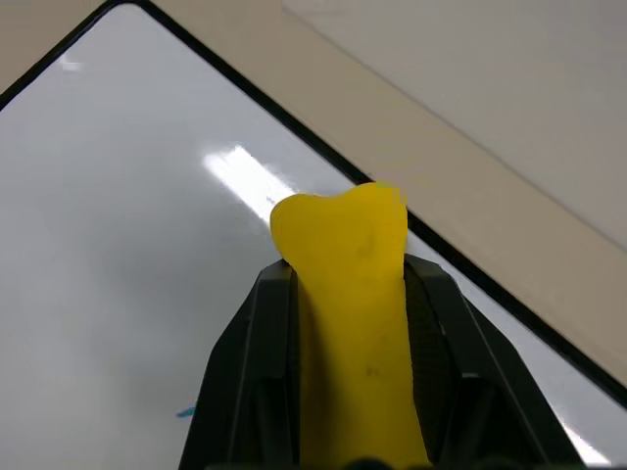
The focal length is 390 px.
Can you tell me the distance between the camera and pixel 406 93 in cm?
14.0

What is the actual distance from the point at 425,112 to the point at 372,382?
3.82 inches

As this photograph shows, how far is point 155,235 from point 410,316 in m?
0.090

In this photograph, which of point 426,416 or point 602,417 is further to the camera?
point 602,417

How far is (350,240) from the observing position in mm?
90

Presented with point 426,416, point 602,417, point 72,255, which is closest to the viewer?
point 426,416

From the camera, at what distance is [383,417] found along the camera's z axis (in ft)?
0.268

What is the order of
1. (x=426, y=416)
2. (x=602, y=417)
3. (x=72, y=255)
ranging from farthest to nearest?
(x=72, y=255), (x=602, y=417), (x=426, y=416)

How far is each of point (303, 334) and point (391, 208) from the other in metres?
0.036

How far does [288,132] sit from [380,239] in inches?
2.48

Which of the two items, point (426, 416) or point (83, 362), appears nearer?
point (426, 416)

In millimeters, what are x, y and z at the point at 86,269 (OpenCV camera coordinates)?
(-76, 12, 131)

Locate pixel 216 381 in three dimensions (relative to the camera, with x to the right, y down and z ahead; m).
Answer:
(-0.015, 0.024, 0.062)

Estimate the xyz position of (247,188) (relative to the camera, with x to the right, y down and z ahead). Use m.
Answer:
(-0.021, -0.016, 0.132)

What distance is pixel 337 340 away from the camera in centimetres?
8.5

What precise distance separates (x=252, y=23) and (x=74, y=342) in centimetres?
13.2

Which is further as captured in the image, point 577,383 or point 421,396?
point 577,383

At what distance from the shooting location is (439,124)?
13.5 centimetres

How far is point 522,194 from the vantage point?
0.125 metres

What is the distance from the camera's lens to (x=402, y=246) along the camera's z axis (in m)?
0.090

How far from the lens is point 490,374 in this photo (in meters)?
0.062

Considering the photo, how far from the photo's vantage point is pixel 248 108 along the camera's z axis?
0.455 ft
